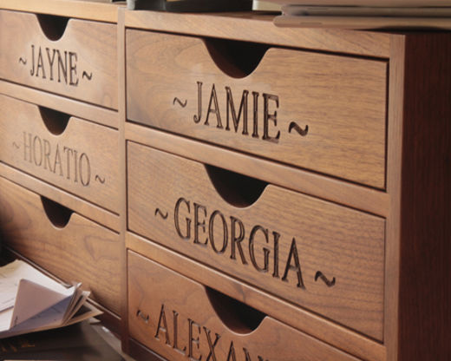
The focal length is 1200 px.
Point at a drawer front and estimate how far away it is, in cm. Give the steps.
Position in the image: (264, 103)
Edges: (127, 69), (384, 132)
Apparent size = sqrt((384 - 127)**2 + (132 - 69)**2) = 265 px
Physical size ~ 26.8 cm
Distance = focal length * physical size / apparent size = 1200 * 26.8 / 265 = 121.4 cm
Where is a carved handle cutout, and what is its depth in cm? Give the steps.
Position in the image: (235, 55)
Edges: (207, 49), (260, 60)
Apparent size = sqrt((260 - 207)**2 + (60 - 49)**2) = 54 px
Physical size ~ 6.1 cm
Distance = focal length * physical size / apparent size = 1200 * 6.1 / 54 = 135.6 cm
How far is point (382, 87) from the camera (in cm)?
109.0
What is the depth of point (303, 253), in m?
1.21
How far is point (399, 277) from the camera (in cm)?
110.0
